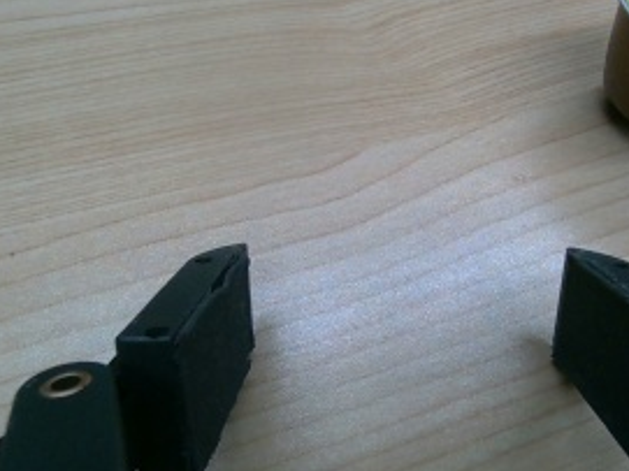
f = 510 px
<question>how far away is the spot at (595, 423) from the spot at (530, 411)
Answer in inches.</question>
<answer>That's roughly 0.5 inches.</answer>
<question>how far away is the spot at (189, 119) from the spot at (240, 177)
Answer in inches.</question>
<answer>That's roughly 1.0 inches.</answer>
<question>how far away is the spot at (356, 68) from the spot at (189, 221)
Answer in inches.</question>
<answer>That's roughly 2.7 inches.</answer>
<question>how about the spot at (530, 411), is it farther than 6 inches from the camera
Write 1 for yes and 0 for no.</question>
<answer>0</answer>
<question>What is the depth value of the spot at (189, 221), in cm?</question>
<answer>The depth is 12.7 centimetres.</answer>
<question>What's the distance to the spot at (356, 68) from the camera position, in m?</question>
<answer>Roughly 0.152 metres.</answer>
